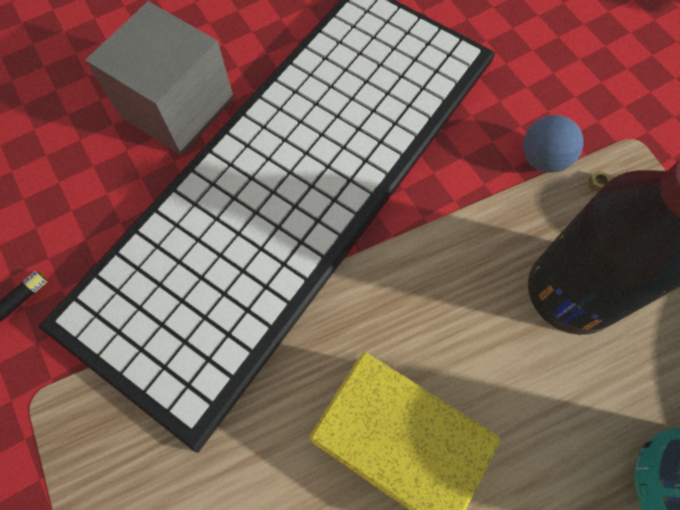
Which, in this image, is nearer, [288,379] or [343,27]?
[288,379]

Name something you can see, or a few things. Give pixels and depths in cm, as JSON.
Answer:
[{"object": "ball", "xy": [553, 143], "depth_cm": 37.3}, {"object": "battery", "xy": [21, 293], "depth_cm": 36.3}, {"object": "keyboard", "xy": [266, 214], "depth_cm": 37.5}, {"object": "sponge", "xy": [404, 439], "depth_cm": 30.4}]

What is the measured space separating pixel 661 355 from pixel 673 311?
0.105ft

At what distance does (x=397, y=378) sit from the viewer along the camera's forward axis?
1.037 ft

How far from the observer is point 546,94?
0.433 m

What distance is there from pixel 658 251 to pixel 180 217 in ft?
0.924

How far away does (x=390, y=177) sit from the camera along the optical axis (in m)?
0.389

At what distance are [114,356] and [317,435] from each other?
13.5 centimetres

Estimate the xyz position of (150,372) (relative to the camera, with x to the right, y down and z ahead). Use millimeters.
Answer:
(-115, 71, 336)

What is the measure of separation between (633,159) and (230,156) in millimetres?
295

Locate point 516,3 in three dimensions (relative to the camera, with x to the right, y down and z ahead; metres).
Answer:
(0.149, -0.211, 0.467)

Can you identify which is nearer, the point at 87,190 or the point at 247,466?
the point at 247,466

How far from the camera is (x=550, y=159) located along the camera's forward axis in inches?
14.89

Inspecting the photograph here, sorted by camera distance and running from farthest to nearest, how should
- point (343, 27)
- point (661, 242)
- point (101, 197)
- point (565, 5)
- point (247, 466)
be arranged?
1. point (565, 5)
2. point (343, 27)
3. point (101, 197)
4. point (247, 466)
5. point (661, 242)

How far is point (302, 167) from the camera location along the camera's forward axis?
388 mm

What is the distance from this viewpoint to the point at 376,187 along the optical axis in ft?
1.266

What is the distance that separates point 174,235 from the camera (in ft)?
1.211

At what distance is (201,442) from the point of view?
0.325 meters
